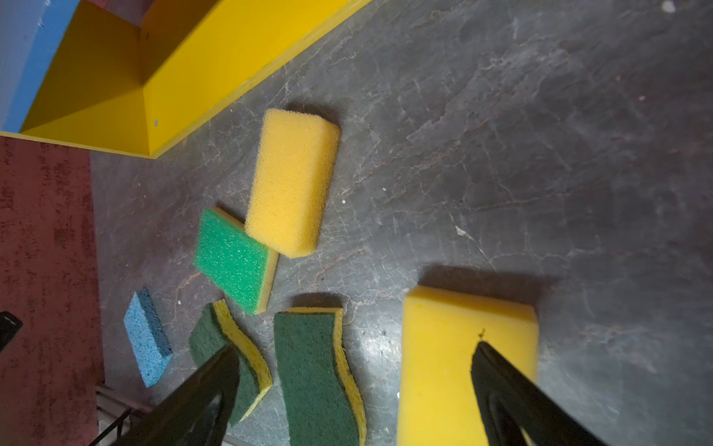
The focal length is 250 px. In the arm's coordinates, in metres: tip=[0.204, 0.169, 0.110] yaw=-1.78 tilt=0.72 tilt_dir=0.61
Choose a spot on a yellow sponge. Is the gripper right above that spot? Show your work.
Yellow sponge: pixel (443, 347)
Where the gripper would land: (414, 307)
Gap right in the picture ≈ 0.017 m
Gap up in the picture ≈ -0.019 m
Picture right, in the arm's axes = (cos(yaw), sin(yaw)) = (cos(-1.78), sin(-1.78)) = (-0.208, -0.978)
Picture up, in the arm's axes = (-sin(yaw), cos(yaw)) = (0.978, -0.208)
Move = gap right × picture right + gap up × picture up = 0.017 × (-0.208, -0.978) + (-0.019) × (0.978, -0.208) = (-0.022, -0.013) m
Target = tip + move = (0.204, 0.169) + (-0.022, -0.013) = (0.182, 0.156) m
Length of the move = √((-0.022)² + (-0.013)²) = 0.026 m
Lined up (within 0.02 m)? 0.026 ≥ 0.02, so no
